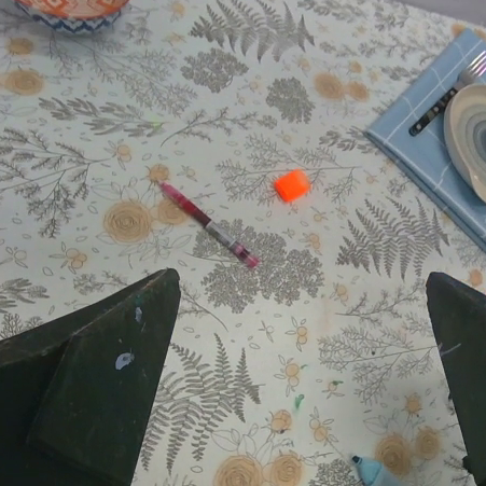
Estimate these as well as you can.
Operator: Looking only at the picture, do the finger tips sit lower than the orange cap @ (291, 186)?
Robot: yes
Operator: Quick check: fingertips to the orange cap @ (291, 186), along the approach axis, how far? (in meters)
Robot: 0.231
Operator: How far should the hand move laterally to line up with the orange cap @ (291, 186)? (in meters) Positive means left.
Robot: 0.015
